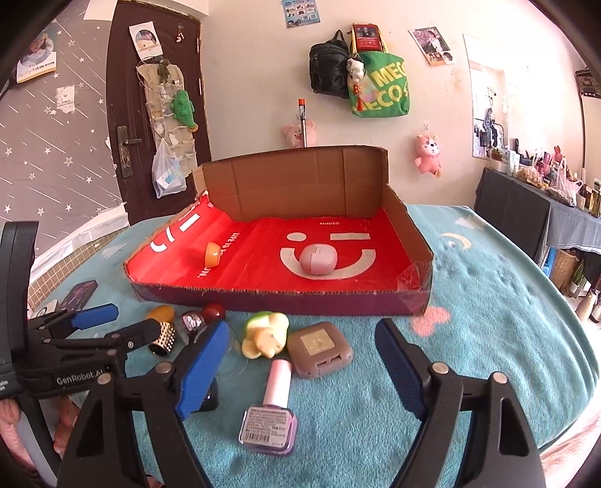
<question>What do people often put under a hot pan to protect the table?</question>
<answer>a trivet</answer>
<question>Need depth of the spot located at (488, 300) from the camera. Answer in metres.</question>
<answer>0.205 m.</answer>
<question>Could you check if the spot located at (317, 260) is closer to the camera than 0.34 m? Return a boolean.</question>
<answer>True</answer>
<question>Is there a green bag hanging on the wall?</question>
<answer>yes, a green bag</answer>
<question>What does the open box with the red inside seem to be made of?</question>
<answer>It seems to be made of cardboard.</answer>
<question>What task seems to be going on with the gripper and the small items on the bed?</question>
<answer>sorting small items into a box</answer>
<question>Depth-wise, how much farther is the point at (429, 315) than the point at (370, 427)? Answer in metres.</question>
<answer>0.082 m.</answer>
